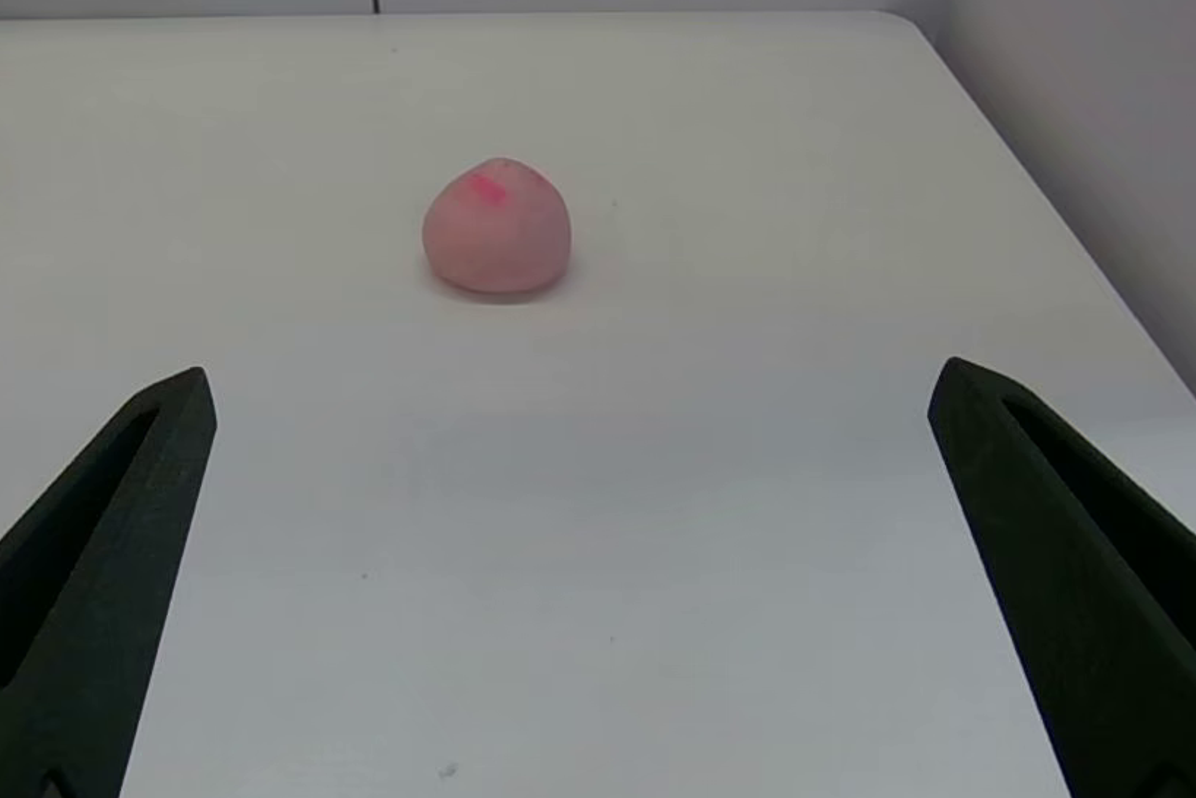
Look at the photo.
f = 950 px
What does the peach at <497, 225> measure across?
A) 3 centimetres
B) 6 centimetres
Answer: B
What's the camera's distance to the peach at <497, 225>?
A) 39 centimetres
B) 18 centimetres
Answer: A
